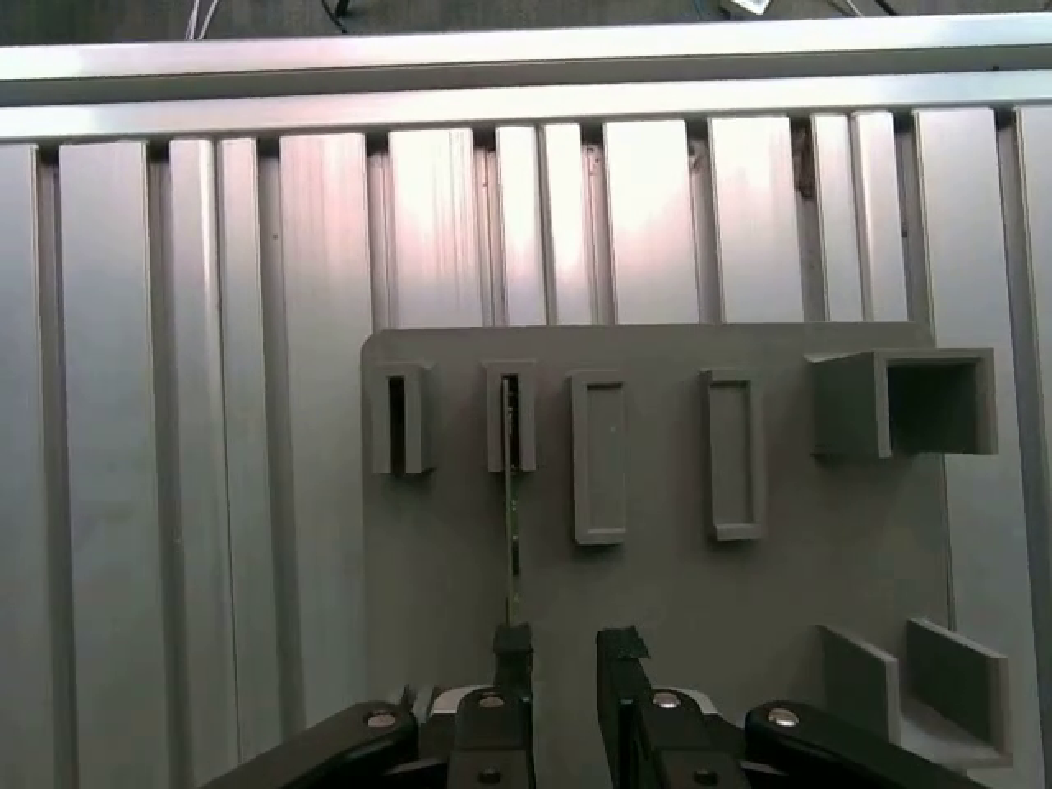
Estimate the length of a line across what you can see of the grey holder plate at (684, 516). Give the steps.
Real span ≈ 20.7 cm
Opposite edges: (367, 561), (947, 550)
Span in the image = √((947 − 367)² + (561 − 550)²) = 580 px
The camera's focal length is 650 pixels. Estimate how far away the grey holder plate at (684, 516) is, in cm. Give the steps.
Depth = focal length × real span ÷ span in the image = 650 × 20.7 ÷ 580 = 23.2 cm
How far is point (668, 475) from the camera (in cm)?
22.9
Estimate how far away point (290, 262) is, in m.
0.237
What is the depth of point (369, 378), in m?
0.217
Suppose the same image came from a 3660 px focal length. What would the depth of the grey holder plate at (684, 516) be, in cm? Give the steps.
Depth = focal length × real span ÷ span in the image = 3660 × 20.7 ÷ 580 = 130.6 cm
